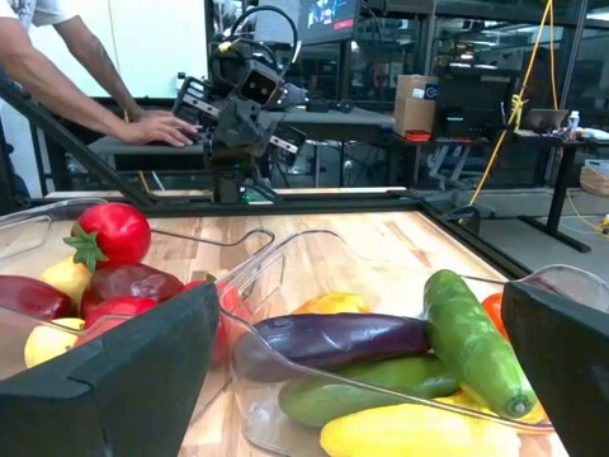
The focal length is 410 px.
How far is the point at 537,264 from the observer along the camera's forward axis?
2.583m

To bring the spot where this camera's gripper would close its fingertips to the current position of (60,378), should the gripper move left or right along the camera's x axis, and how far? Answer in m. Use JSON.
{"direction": "left", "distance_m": 0.052}

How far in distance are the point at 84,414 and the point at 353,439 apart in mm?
230

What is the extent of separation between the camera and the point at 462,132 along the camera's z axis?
2.340 m

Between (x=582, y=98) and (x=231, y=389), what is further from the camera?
(x=582, y=98)

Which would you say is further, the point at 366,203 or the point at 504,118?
the point at 504,118

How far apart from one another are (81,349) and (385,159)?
10.714ft

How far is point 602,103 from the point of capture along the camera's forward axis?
3.860 meters

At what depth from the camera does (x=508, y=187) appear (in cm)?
405.6

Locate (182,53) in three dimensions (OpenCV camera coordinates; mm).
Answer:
(-890, -1273, 3058)

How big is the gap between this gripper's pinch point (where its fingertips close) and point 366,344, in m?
0.187

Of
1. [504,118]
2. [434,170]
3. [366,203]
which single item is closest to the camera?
[366,203]

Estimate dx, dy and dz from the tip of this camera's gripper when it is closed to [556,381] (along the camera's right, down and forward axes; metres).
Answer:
(0.036, 0.013, -0.025)

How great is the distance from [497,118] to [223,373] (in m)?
2.487

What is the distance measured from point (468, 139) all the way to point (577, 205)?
2084 millimetres

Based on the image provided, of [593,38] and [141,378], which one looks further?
[593,38]

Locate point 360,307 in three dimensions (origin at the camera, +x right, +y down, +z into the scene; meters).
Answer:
(0.050, 0.069, 0.358)

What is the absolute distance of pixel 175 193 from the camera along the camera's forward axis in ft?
2.881

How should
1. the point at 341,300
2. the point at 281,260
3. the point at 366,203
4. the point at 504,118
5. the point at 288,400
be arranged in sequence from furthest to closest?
the point at 504,118 > the point at 366,203 > the point at 281,260 > the point at 341,300 > the point at 288,400

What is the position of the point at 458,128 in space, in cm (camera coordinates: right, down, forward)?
(88.7, -57.2, 232.1)

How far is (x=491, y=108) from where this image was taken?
2.342 m

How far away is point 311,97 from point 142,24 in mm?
2177

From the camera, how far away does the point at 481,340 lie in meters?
0.224

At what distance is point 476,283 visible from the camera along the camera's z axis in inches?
20.47

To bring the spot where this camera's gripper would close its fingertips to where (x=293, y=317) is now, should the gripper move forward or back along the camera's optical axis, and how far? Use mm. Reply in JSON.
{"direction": "forward", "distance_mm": 178}

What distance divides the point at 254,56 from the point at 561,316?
1.998 ft

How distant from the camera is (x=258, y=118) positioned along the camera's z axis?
556mm
